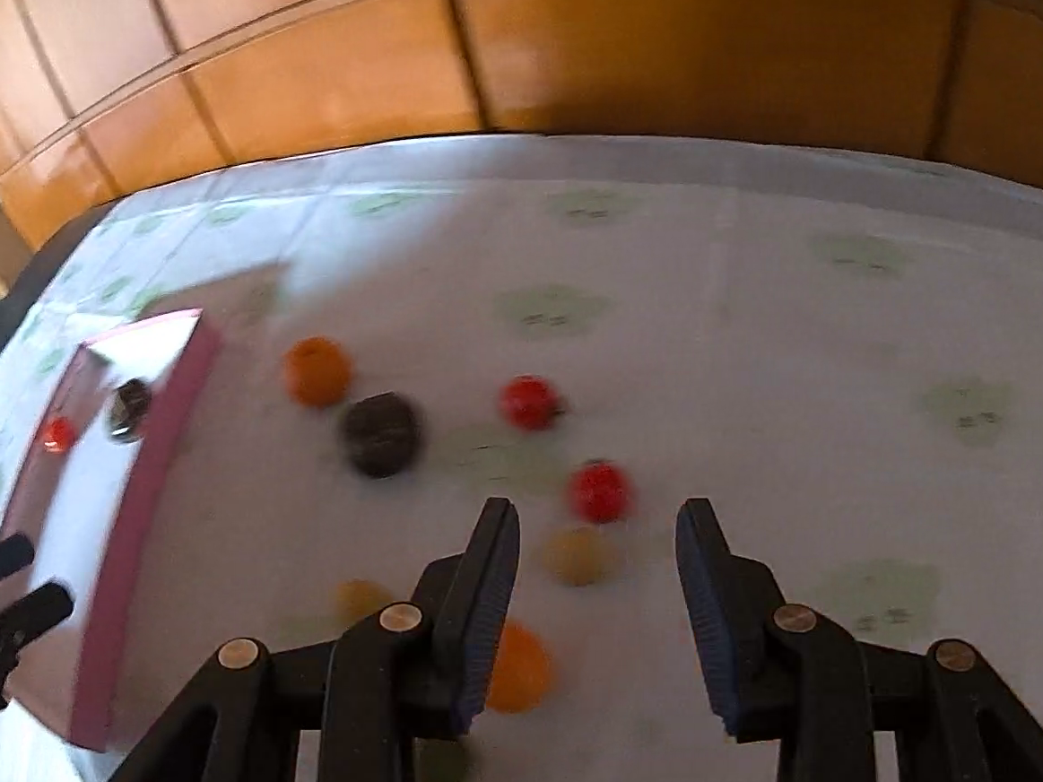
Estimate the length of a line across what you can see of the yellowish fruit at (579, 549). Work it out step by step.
True span ~ 2.4 cm
Edges: (579, 525), (579, 586)
Apparent span = 586 - 525 = 61 px
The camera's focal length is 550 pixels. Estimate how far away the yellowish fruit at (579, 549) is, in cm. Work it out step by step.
Distance from the camera = focal length * true span / apparent span = 550 * 2.4 / 61 = 21.6 cm
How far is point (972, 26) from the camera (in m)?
0.267
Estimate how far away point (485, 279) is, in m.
0.327
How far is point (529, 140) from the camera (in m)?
0.423
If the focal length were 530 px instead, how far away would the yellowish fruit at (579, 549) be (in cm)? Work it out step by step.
Distance from the camera = focal length * true span / apparent span = 530 * 2.4 / 61 = 20.9 cm
